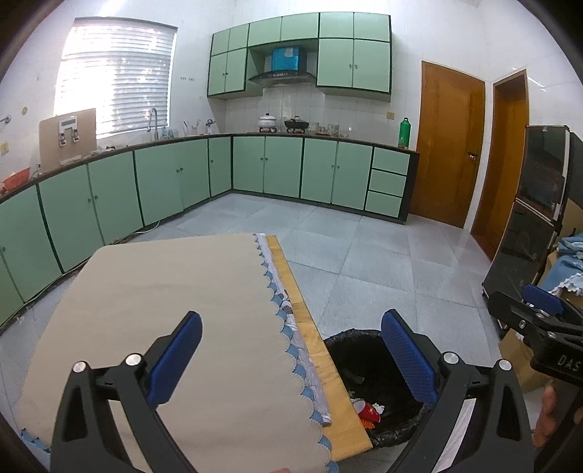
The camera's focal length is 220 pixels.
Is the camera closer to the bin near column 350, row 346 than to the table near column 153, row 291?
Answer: no
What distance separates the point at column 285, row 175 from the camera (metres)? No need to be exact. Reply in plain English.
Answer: Close to 2.4 m.
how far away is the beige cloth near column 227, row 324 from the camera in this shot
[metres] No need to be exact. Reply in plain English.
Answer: 0.3 m, roughly.
